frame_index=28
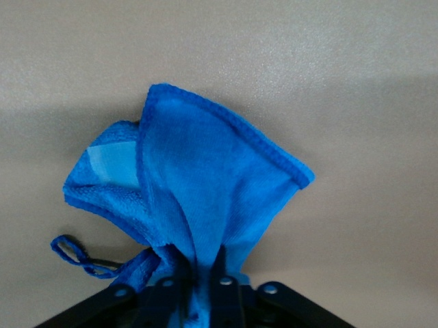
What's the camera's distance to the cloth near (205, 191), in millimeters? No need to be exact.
134 millimetres.
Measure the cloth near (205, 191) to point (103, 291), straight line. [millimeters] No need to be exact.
62 millimetres.
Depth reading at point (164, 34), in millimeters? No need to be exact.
136 millimetres.
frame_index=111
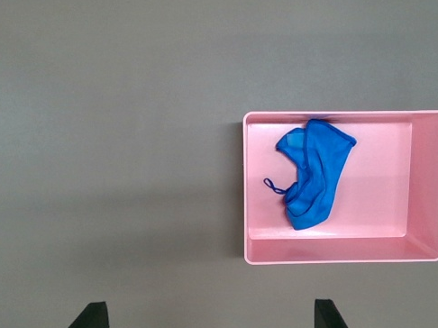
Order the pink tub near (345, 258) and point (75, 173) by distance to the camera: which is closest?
The pink tub near (345, 258).
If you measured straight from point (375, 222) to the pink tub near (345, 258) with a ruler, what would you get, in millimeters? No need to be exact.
124 millimetres.
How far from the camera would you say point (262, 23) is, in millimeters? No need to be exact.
616 millimetres.
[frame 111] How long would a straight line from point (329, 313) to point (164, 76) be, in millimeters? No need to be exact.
562 millimetres.
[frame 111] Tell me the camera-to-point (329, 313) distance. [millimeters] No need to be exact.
130 millimetres.
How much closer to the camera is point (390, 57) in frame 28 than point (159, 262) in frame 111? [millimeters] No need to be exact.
517 millimetres.
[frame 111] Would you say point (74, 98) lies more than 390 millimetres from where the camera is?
Yep.
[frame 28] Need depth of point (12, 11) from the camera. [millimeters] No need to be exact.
131 millimetres.
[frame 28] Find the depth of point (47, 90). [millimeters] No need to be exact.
141 millimetres.
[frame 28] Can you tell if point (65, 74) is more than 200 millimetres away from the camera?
Nope.
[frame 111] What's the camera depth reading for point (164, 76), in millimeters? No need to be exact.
631 millimetres.
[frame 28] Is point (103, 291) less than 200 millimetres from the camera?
Yep.
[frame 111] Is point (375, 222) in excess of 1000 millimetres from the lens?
Nope.
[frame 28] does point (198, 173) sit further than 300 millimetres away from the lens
Nope.
